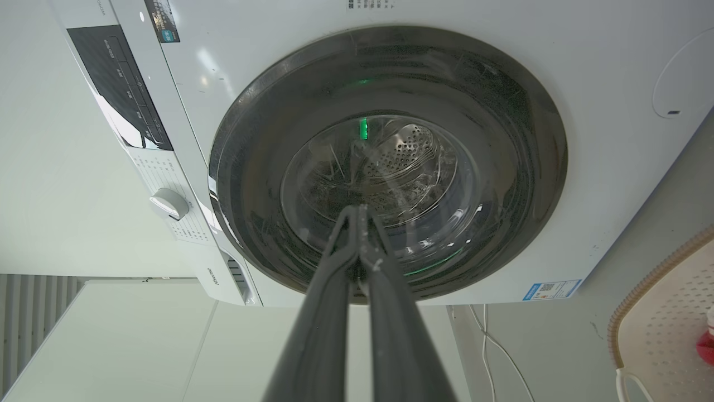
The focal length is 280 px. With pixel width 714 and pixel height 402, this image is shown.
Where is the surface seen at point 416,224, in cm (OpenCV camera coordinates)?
(11.2, 4.6, 49.3)

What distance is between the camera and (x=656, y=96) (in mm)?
330

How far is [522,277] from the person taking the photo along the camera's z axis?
534 mm

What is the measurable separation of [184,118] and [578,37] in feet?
1.610

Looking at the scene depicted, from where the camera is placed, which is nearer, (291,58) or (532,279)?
(291,58)

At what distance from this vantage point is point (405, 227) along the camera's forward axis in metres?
0.500

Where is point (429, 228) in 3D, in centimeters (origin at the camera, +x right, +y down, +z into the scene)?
(13.2, 5.3, 48.5)

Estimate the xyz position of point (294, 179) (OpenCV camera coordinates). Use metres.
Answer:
(-0.085, -0.027, 0.391)

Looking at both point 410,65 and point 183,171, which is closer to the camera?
point 410,65

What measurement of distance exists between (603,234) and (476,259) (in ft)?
0.827

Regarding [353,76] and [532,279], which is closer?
[353,76]

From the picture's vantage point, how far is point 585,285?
57.9cm

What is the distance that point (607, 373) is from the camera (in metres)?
0.521

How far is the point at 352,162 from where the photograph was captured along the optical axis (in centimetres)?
41.2

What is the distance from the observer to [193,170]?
42.1 cm

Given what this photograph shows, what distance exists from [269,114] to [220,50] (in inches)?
3.21

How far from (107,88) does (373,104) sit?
0.371m

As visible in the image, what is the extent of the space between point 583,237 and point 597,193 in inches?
4.01

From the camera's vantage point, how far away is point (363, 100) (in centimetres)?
30.1

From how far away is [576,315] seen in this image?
0.608 meters

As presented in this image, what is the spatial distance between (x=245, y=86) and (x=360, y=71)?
13.2 centimetres
